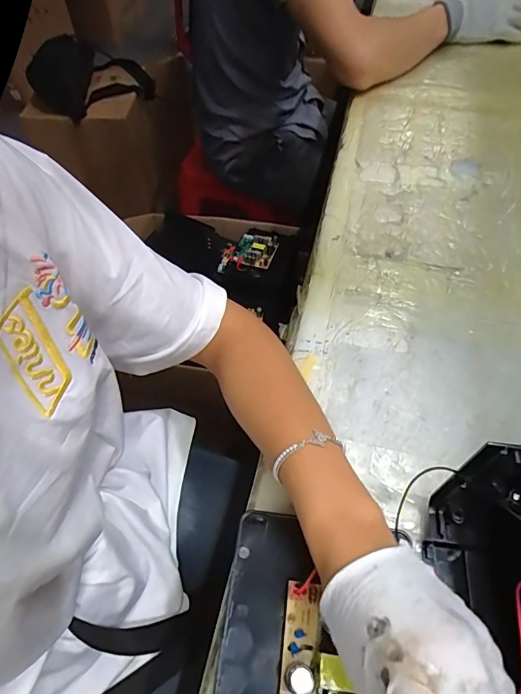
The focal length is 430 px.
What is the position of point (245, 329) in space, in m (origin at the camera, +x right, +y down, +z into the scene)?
(-0.014, -0.016, 0.391)

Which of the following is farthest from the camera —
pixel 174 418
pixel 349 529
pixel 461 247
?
pixel 174 418

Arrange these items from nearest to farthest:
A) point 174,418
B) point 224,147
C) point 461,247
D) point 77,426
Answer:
1. point 77,426
2. point 461,247
3. point 174,418
4. point 224,147

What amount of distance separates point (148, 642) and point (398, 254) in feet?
1.55

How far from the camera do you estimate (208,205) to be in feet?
4.04

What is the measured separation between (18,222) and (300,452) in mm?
230

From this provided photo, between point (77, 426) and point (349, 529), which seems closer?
point (349, 529)

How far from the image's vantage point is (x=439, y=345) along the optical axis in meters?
0.43

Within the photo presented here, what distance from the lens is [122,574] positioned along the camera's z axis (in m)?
0.40

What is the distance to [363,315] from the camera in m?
0.45

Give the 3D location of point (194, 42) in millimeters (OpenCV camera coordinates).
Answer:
(-133, -616, 874)

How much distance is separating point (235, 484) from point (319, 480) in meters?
0.32

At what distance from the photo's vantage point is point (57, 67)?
3.473ft

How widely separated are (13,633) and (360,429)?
285mm

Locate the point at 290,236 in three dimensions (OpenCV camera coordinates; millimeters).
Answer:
(74, -266, 1047)

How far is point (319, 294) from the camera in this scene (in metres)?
0.47

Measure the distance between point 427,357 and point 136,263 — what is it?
0.937ft

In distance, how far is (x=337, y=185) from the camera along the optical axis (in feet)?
1.91

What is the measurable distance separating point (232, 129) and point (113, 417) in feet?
2.66

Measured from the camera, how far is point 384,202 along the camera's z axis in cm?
56.0

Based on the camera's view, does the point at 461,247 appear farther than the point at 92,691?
Yes

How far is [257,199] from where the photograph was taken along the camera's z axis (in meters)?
1.10

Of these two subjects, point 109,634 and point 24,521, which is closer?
point 24,521
